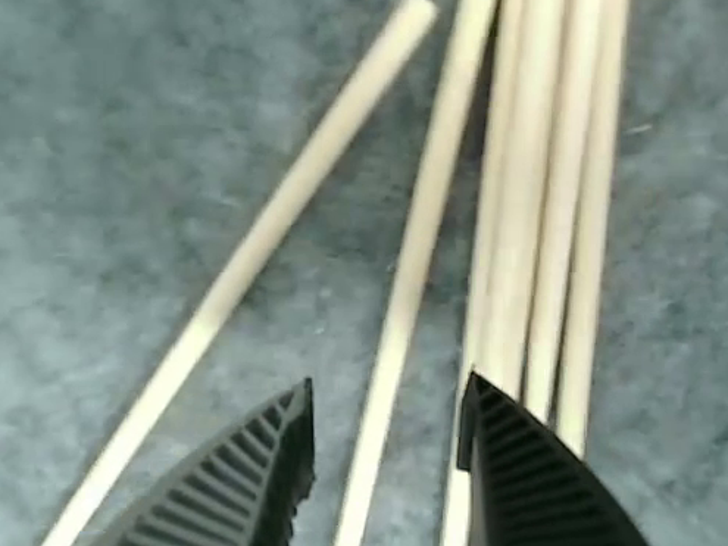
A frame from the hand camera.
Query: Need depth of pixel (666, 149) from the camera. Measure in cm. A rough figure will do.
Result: 12 cm
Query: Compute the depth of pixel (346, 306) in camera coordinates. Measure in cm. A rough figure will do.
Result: 13 cm
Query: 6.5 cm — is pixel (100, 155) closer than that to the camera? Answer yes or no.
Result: No
